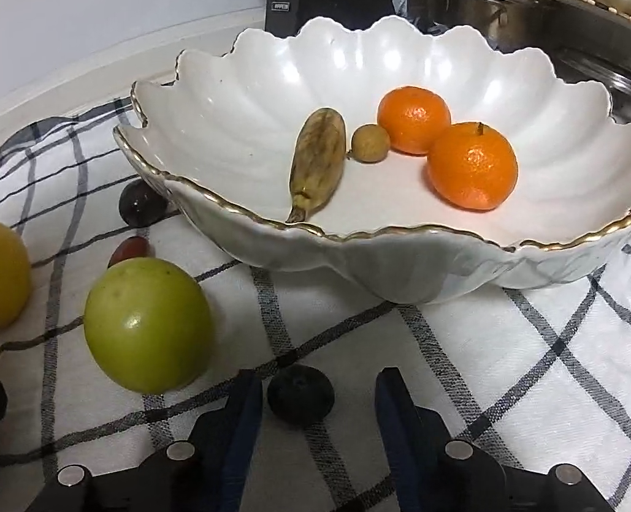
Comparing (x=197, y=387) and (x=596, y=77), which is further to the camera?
(x=596, y=77)

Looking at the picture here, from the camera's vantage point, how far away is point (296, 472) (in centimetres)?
10.6

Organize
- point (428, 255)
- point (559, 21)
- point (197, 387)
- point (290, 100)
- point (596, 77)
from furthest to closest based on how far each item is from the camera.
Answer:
point (559, 21)
point (596, 77)
point (290, 100)
point (197, 387)
point (428, 255)

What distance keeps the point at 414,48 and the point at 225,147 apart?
7.13 inches

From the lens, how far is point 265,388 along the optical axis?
128mm

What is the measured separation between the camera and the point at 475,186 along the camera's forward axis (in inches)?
6.47

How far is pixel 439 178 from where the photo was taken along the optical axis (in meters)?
0.176

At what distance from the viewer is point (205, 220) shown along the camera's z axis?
10.4 cm

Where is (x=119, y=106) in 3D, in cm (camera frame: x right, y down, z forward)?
(-20.8, -16.4, 34.4)

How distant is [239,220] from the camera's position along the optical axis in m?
0.094

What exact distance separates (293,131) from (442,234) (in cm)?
19.9

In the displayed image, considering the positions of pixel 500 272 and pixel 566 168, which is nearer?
pixel 500 272

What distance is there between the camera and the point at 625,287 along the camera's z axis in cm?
15.0

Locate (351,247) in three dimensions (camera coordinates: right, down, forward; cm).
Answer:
(0.9, -0.2, 8.9)

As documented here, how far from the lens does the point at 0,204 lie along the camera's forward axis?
24.4cm

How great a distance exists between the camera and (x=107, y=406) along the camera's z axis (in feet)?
0.402

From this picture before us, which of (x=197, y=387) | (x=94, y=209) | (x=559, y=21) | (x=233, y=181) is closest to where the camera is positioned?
(x=197, y=387)

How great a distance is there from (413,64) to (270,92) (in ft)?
0.390

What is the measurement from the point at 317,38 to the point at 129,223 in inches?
8.11

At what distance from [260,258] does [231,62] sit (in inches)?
7.60

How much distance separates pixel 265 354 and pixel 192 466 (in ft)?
0.235

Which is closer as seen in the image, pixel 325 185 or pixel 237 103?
pixel 325 185

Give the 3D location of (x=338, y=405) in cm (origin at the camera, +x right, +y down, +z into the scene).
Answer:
(0.8, 5.1, 12.2)
